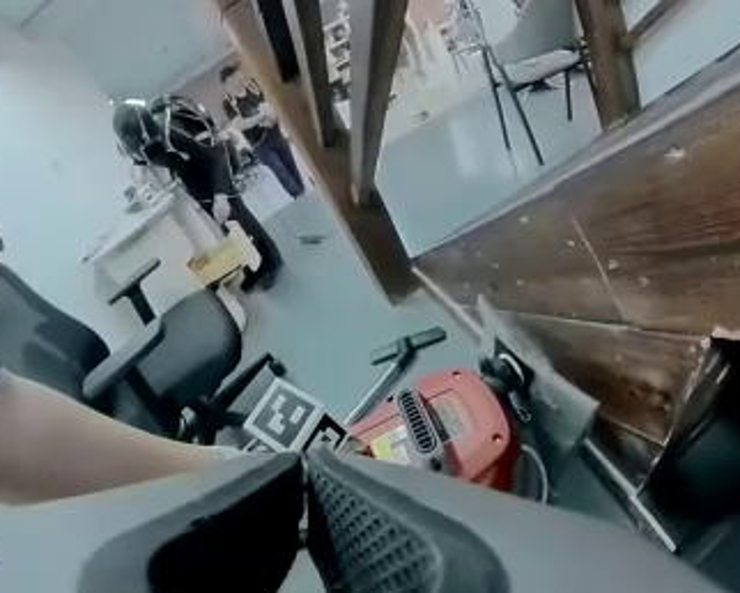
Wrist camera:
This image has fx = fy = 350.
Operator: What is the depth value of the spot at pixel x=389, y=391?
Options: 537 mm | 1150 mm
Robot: 1150 mm
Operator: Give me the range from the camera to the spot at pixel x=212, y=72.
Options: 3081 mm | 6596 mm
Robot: 3081 mm
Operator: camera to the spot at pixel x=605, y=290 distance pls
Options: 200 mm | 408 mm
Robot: 408 mm
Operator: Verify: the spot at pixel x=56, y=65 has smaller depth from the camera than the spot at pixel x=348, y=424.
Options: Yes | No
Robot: No
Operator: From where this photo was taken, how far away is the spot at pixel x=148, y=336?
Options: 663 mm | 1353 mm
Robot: 663 mm
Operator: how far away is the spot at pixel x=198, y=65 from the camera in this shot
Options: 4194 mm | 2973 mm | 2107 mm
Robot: 2973 mm
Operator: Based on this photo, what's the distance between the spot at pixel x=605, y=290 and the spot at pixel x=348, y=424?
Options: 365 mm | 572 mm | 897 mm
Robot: 897 mm
